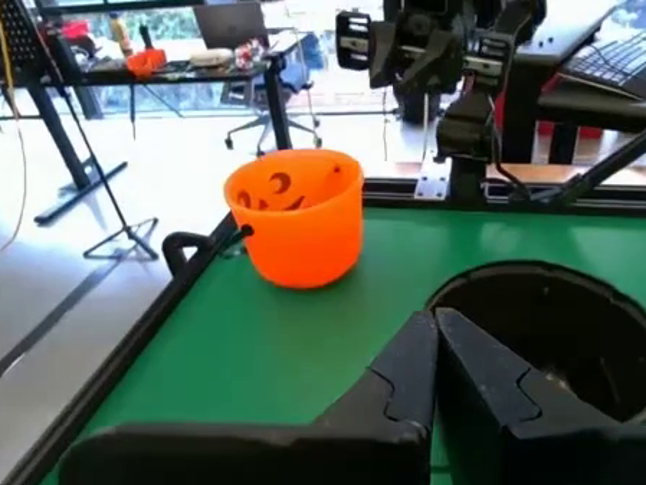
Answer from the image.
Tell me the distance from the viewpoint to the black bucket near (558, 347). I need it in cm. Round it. Roughly 41 centimetres.
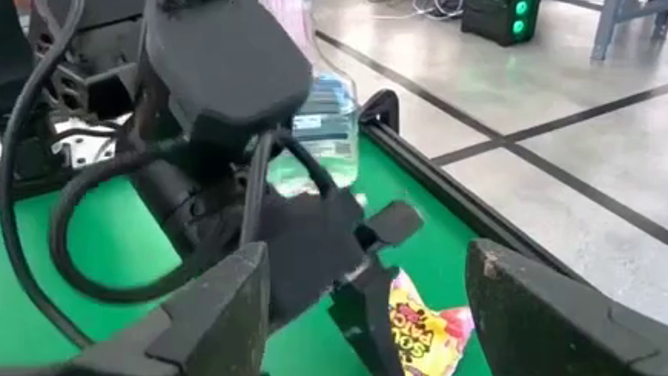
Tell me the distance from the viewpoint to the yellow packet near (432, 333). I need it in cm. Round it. Roughly 34 centimetres.
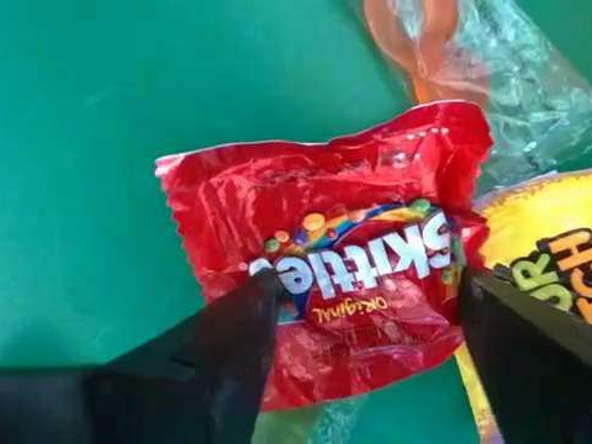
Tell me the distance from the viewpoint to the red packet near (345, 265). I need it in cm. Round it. Roughly 9 centimetres.
